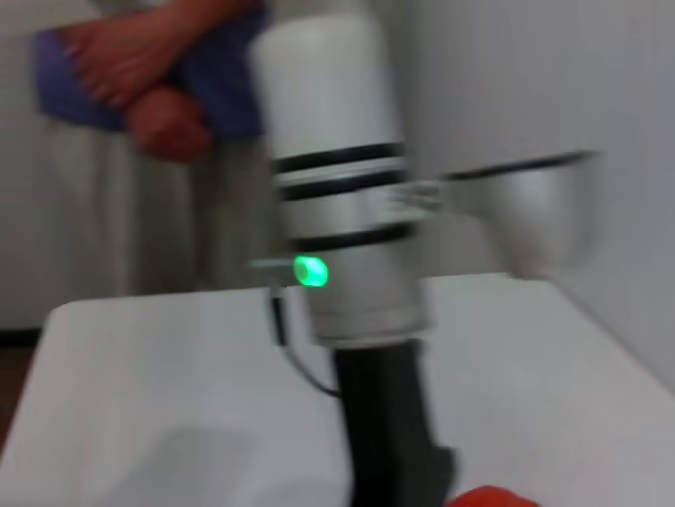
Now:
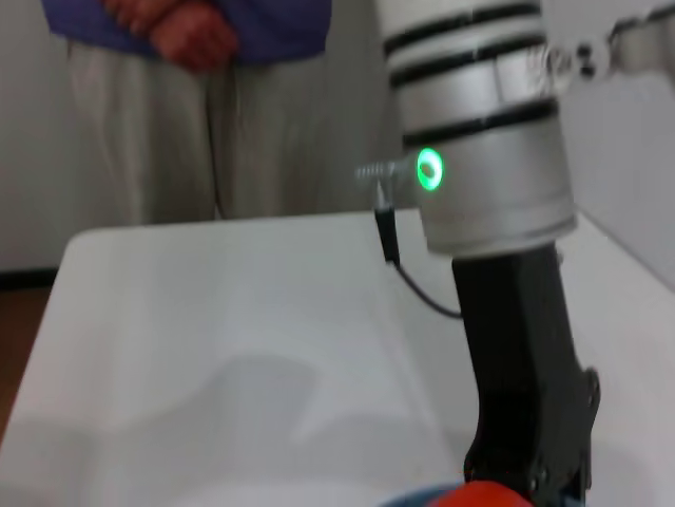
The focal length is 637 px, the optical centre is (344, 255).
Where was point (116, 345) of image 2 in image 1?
[92, 423]
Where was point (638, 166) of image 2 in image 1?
[605, 244]
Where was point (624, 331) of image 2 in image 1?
[595, 407]
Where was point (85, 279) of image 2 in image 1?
[65, 353]
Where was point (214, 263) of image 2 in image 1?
[194, 336]
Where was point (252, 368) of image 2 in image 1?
[227, 446]
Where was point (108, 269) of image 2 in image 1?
[87, 343]
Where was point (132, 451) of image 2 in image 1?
out of view
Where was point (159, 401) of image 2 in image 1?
[132, 482]
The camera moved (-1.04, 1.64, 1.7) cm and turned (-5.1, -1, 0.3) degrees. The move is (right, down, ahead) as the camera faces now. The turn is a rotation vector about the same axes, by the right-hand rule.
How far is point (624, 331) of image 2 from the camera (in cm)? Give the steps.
In image 1: (595, 407)
Lens distortion: small
Corrected for the turn = (595, 407) rotated by (5.1, 1, -0.3) degrees = (604, 348)
Disparity in x = 604 - 624 = -20 px
Pixels from centre = 604 - 344 = 260 px
Depth = (focal length * move right - pixels from centre * move ahead) / disparity = (637 * (-1.04) - 260 * 1.7) / (-20) = (-662.48 - 442) / (-20) = -1104.48 / (-20) = 55.2 cm
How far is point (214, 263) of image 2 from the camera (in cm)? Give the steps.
In image 1: (194, 336)
Lens distortion: small
Corrected for the turn = (194, 336) rotated by (5.1, 1, -0.3) degrees = (207, 279)
Disparity in y = 279 - 263 = 16 px
Pixels from centre = 279 - 255 = 24 px
Depth = (focal length * move down - pixels from centre * move ahead) / disparity = (637 * 1.64 - 24 * 1.7) / 16 = (1044.68 - 40.8) / 16 = 1003.88 / 16 = 62.7 cm
